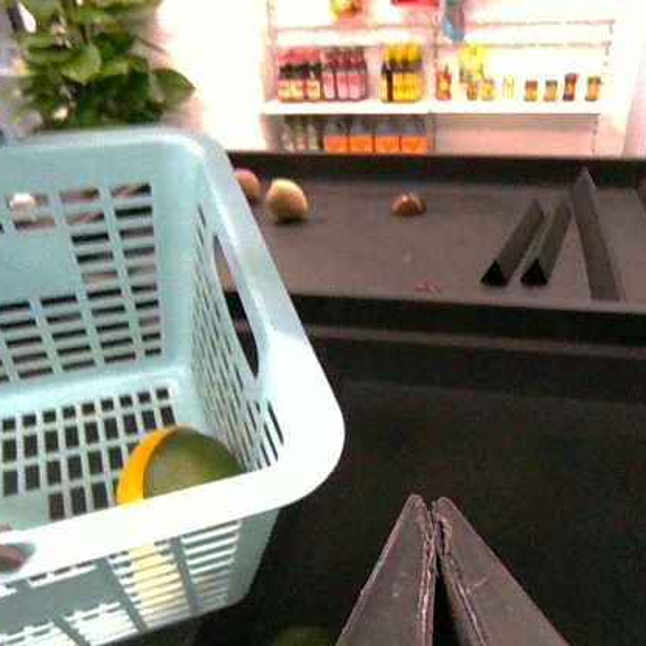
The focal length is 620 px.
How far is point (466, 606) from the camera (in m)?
0.074
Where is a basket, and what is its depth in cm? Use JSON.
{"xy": [58, 322], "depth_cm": 45.3}
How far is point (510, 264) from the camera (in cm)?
105.9
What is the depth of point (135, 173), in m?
0.400
